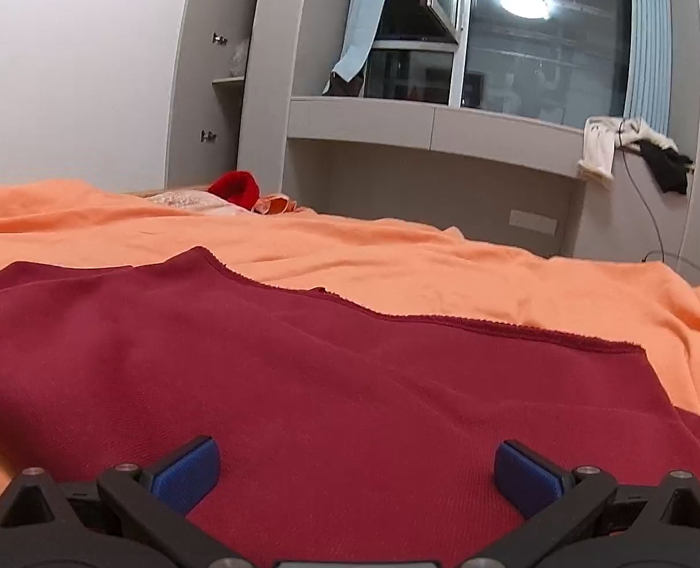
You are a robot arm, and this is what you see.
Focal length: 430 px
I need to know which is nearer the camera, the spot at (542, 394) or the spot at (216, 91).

spot at (542, 394)

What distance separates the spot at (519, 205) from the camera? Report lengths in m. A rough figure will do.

2.2

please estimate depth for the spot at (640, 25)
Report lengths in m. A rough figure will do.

1.6

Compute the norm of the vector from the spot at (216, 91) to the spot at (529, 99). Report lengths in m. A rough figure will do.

1.9

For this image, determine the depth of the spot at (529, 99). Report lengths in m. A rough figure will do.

2.4

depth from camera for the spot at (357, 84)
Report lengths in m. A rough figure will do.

2.2

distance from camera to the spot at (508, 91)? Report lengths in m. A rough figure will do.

2.4

